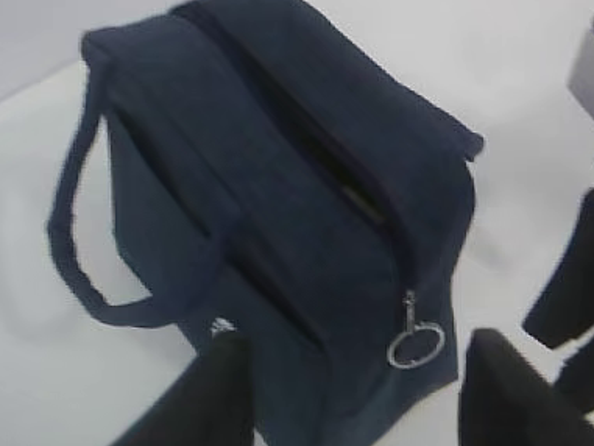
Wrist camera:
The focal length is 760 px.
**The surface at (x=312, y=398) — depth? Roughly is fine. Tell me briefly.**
35 centimeters or so.

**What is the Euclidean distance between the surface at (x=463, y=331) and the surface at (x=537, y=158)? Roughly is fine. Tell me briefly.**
Around 16 centimeters, point to point.

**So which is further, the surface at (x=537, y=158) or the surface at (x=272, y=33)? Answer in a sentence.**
The surface at (x=537, y=158) is the more distant one.

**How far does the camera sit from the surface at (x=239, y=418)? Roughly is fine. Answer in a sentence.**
It's about 11 centimeters away.

